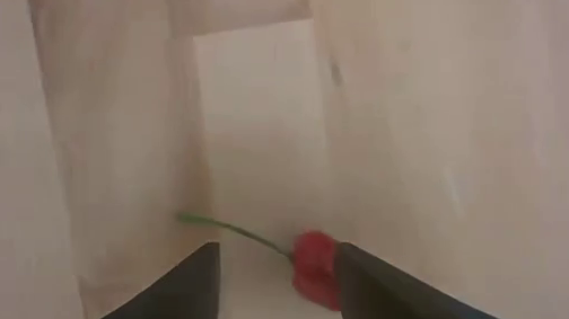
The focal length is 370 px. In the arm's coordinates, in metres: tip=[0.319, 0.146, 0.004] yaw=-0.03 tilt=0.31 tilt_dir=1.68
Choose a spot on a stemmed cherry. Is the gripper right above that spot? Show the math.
Stemmed cherry: at (314, 266)
Going straight down, the gripper lands at: (281, 243)
Gap right in the image ≈ 0.010 m
Gap up in the image ≈ -0.007 m
Image right, in the arm's axes = (cos(yaw), sin(yaw)) = (cos(-0.03), sin(-0.03)) = (1.000, -0.030)
Image up, in the arm's axes = (-sin(yaw), cos(yaw)) = (0.030, 1.000)
Move = gap right · image right + gap up · image up = 0.010 · (1.000, -0.030) + (-0.007) · (0.030, 1.000) = (0.010, -0.007) m
New position = tip + move = (0.319, 0.146) + (0.010, -0.007) = (0.329, 0.139) m
Length of the move = √(0.010² + (-0.007)²) = 0.012 m
Lined up (within 0.02 m)? 0.012 < 0.02, so yes
